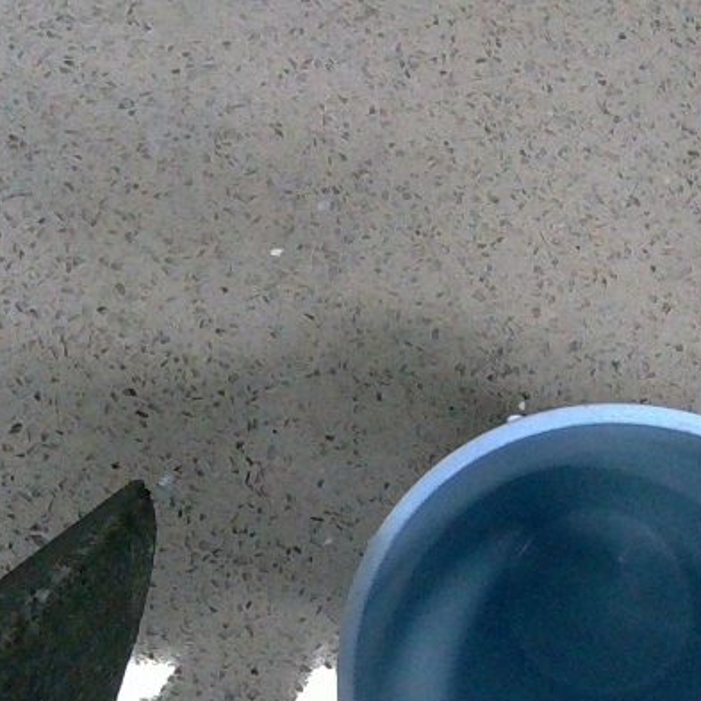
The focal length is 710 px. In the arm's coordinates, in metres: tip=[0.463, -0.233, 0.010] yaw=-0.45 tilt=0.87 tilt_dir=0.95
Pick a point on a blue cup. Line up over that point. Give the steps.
Blue cup: pixel (557, 630)
Where the gripper would land: (440, 516)
Offset right in the picture ≈ 0.053 m
Offset up in the picture ≈ -0.017 m
Picture right, in the arm's axes = (cos(yaw), sin(yaw)) = (cos(-0.45), sin(-0.45)) = (0.900, -0.435)
Picture up, in the arm's axes = (-sin(yaw), cos(yaw)) = (0.435, 0.900)
Move = offset right · picture right + offset up · picture up = 0.053 · (0.900, -0.435) + (-0.017) · (0.435, 0.900) = (0.040, -0.038) m
Target = tip + move = (0.463, -0.233) + (0.040, -0.038) = (0.503, -0.271) m
Distance to move = √(0.040² + (-0.038)²) = 0.055 m
Lined up before the move (within 0.02 m)? 0.055 ≥ 0.02, so no
